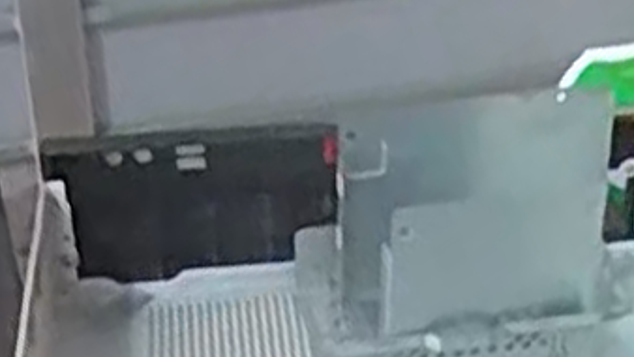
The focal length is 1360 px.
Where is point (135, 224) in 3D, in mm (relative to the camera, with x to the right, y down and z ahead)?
(-92, 24, 708)

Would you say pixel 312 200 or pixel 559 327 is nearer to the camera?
pixel 559 327

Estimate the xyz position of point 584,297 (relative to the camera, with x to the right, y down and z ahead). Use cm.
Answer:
(12.6, 5.7, 63.7)

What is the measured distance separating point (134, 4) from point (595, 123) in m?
0.752

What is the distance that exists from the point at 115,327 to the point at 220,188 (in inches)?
3.48

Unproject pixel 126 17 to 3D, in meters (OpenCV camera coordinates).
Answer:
(-0.187, -0.158, 1.354)

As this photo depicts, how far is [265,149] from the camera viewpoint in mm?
691

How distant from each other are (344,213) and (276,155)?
0.150 feet

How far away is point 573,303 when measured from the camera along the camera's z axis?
62.8 centimetres

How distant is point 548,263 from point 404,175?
0.316 feet

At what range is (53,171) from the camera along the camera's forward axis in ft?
2.244

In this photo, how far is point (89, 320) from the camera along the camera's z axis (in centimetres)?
70.2

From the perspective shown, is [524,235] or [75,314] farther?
[75,314]

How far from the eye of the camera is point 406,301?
0.602 m

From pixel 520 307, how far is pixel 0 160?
772mm

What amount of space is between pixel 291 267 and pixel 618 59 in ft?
0.857

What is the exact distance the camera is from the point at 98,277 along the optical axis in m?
0.690

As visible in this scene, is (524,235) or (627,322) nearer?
(524,235)

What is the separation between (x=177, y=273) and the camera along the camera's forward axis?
70.8 cm

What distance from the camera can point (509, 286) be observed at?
62.2cm

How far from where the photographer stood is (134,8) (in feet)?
4.432
